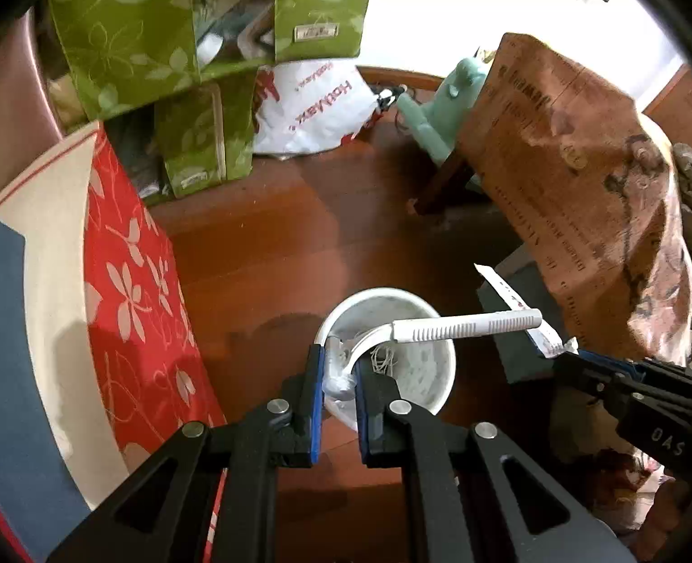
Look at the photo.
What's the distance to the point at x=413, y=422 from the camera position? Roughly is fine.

69 mm.

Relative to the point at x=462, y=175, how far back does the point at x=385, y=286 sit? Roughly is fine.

85 mm.

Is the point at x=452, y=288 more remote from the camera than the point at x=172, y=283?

Yes.

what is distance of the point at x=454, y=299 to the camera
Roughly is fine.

582 mm.

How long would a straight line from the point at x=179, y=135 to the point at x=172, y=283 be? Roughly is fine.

262 mm.

